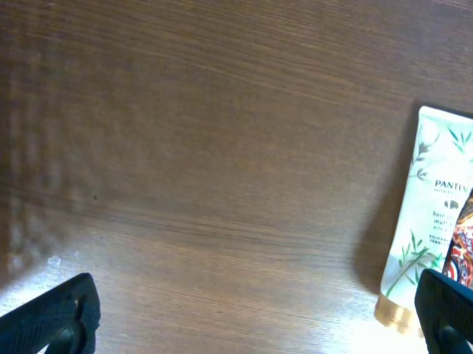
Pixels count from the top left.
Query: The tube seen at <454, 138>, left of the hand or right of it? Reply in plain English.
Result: The lateral correction needed for the tube seen at <454, 138> is to the right.
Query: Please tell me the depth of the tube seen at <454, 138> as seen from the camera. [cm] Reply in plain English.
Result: Seen from the camera, the tube seen at <454, 138> lies at a depth of 29.7 centimeters.
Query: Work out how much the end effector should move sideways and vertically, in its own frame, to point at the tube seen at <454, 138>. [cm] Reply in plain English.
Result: To line the gripper up with the tube seen at <454, 138> in its own frame, it should move 18.0 centimeters to the right and 2.8 centimeters down.
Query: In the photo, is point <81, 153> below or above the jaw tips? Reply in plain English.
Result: Point <81, 153> appears above the jaw tips in the photo.
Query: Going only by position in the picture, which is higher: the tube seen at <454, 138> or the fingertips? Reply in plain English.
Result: In the picture, the tube seen at <454, 138> appears higher than the fingertips.
